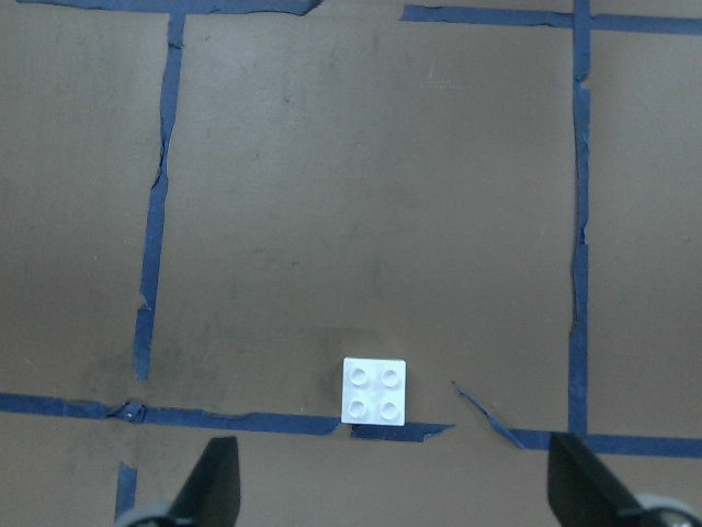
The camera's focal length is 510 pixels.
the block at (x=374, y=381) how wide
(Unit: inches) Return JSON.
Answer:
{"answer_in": 1.2}
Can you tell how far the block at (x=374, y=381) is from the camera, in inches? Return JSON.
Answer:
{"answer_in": 10.1}
